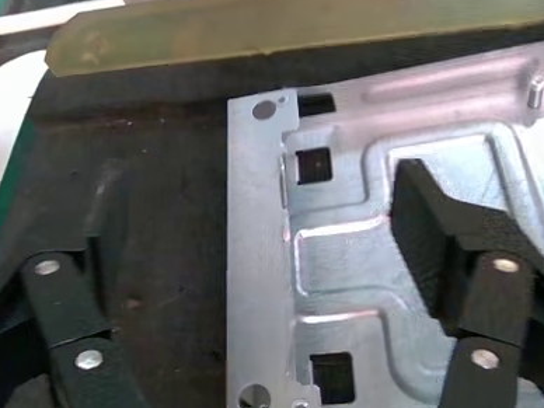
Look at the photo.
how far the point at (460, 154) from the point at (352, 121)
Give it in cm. 3.9 centimeters
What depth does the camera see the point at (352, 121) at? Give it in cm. 22.3 centimeters
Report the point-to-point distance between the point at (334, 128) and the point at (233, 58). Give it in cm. 5.7 centimeters
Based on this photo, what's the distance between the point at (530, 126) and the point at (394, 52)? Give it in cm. 5.6 centimeters
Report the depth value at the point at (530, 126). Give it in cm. 20.9 centimeters
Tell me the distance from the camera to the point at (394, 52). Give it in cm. 23.3 centimeters
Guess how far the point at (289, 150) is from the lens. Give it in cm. 22.2 centimeters
